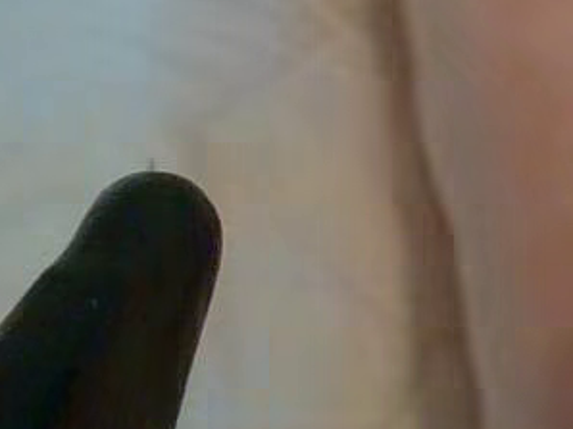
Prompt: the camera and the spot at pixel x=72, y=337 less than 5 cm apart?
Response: No

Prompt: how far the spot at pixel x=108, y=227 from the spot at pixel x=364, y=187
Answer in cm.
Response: Somewhere around 15.5 cm.

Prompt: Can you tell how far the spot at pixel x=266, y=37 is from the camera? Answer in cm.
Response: It's roughly 26.0 cm from the lens.

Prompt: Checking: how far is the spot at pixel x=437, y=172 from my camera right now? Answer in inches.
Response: Approximately 8.9 in.

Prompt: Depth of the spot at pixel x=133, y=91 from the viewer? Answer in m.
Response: Maybe 0.231 m.

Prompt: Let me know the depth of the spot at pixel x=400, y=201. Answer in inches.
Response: Around 9.4 in.

